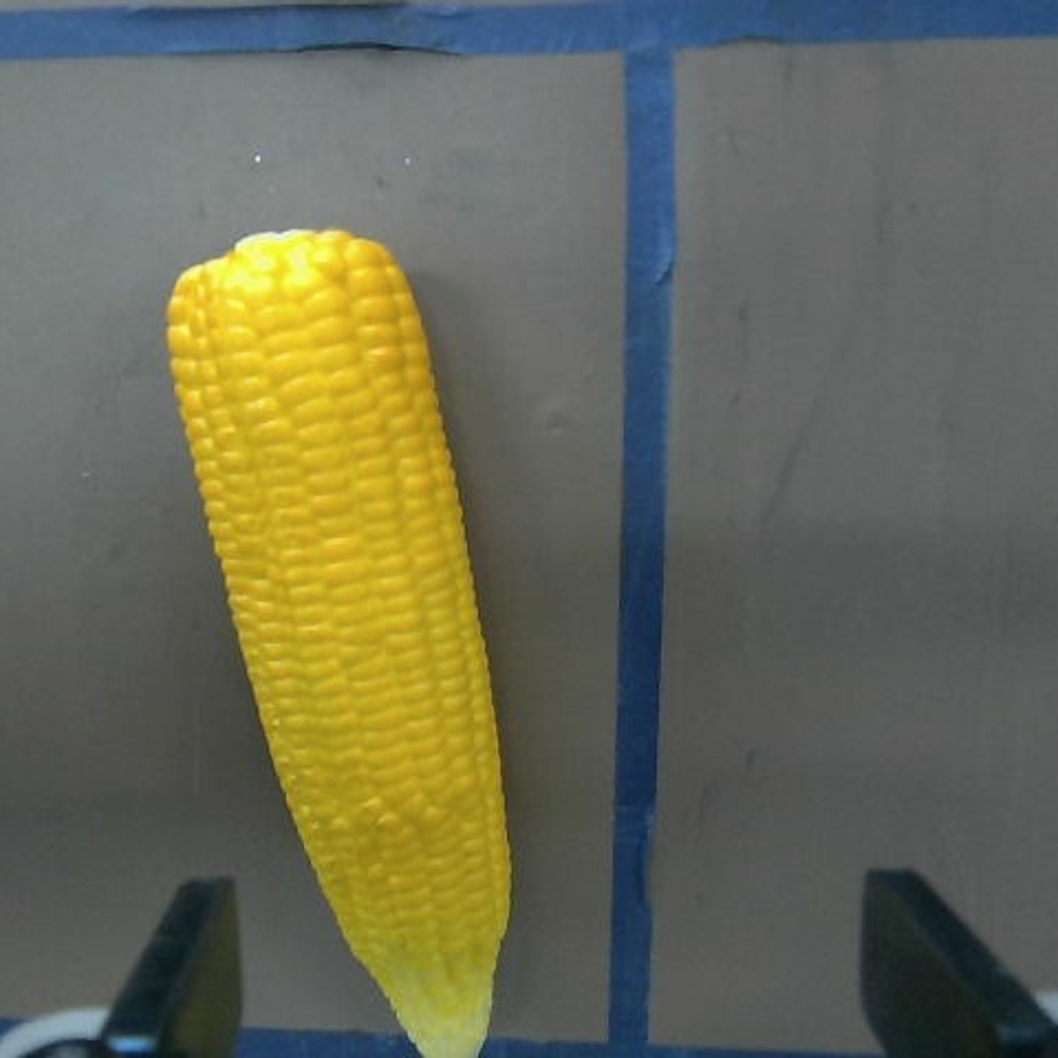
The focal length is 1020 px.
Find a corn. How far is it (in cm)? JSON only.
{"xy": [303, 369], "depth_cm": 18.3}
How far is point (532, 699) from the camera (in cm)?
23.9
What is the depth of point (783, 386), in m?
0.22
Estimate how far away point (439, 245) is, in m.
0.22
